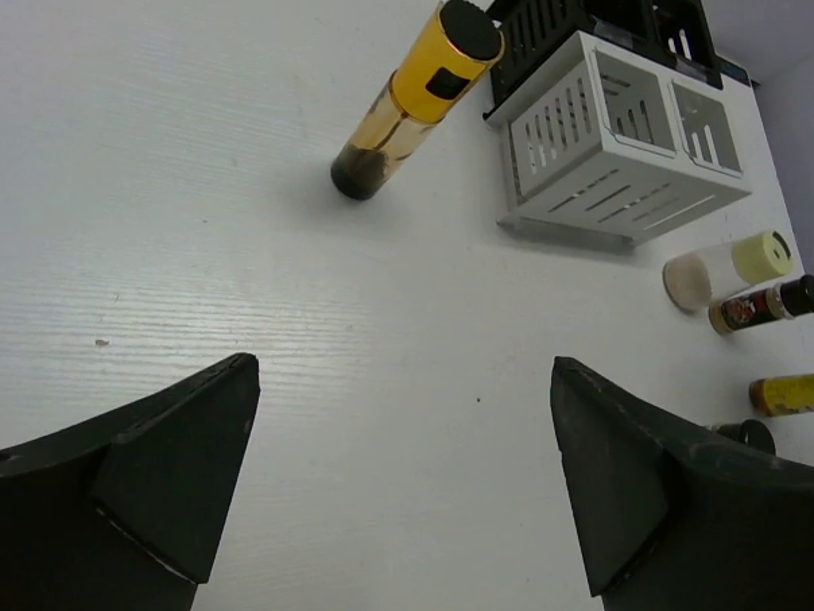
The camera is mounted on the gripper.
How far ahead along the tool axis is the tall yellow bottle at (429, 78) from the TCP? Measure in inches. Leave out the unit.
8

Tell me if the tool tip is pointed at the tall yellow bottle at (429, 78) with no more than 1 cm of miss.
no

